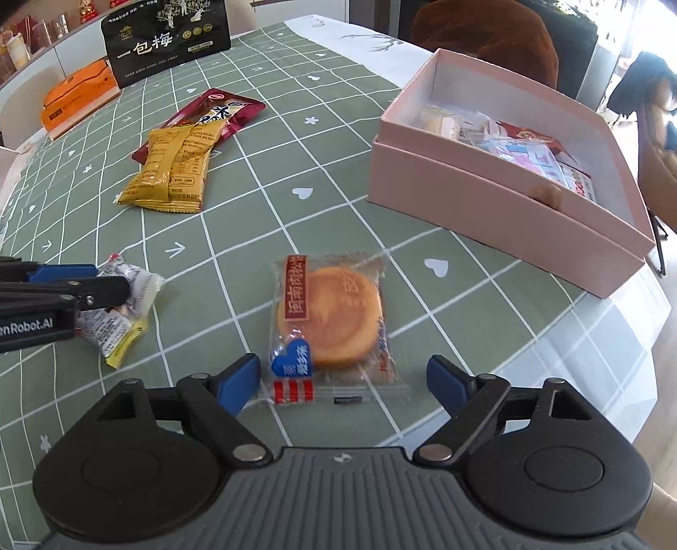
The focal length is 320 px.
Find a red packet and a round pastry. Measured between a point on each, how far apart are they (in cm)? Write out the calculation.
Red packet: pixel (217, 104), depth ≈ 28.0 cm
Round pastry: pixel (339, 329), depth ≈ 15.0 cm
Difference in the image plane ≈ 25.3 cm
Depth difference = 28.0 − 15.0 = 13.0 cm
Straight-line distance = √(difference in the image plane² + depth difference²) = √(25.3² + 13.0²) = 28.4 cm
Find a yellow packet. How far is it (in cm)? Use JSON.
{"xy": [170, 184], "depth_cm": 21.0}
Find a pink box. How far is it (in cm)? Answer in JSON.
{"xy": [455, 186], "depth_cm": 17.5}
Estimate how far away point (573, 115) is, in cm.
23.1
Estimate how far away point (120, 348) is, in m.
0.151
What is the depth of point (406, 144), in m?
0.168
